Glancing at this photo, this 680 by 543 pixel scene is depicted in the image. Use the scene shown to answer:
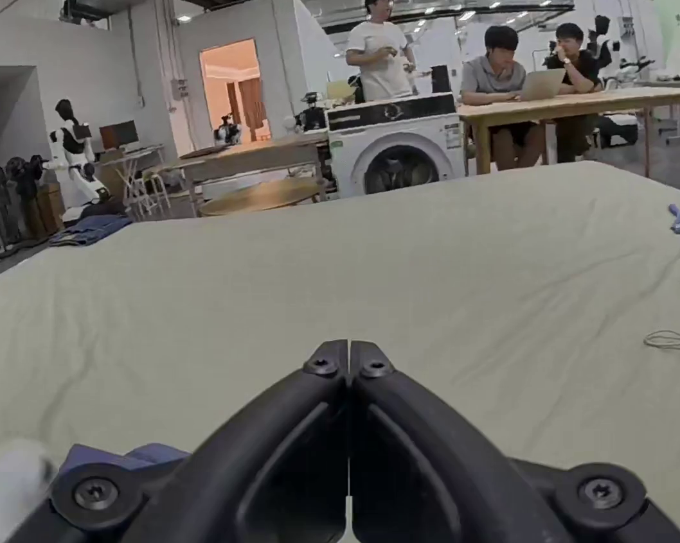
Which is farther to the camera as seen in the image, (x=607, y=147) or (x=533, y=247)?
(x=607, y=147)

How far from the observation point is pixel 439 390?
1.206ft

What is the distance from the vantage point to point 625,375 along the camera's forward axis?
300 mm

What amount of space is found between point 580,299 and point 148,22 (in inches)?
279.43

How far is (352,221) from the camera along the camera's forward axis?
924 mm

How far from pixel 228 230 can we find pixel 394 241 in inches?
20.46

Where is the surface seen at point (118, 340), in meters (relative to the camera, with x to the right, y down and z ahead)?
(-0.357, 0.131, 0.532)

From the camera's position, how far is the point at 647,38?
12.887 ft

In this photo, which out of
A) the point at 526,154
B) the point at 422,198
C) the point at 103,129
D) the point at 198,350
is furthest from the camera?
the point at 103,129

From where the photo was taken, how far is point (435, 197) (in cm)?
99.4

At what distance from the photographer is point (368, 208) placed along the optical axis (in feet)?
3.331

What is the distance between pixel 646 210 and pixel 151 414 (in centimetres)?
95.0

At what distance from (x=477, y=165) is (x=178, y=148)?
575.5cm

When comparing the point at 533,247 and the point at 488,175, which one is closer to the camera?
the point at 533,247

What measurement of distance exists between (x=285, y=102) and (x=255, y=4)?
195.7cm

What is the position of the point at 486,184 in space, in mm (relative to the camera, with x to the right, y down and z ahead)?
(438, -244, 1006)

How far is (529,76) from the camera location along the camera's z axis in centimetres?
162.8

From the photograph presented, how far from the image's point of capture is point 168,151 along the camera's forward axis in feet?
18.917

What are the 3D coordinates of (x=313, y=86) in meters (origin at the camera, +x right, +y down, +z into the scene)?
(-0.522, -3.435, 6.221)

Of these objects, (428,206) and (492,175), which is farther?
(492,175)

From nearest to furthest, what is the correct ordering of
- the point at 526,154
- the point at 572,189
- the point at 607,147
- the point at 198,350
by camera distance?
the point at 198,350
the point at 572,189
the point at 526,154
the point at 607,147

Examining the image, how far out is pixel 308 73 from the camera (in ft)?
19.586

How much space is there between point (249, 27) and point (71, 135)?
4.021m
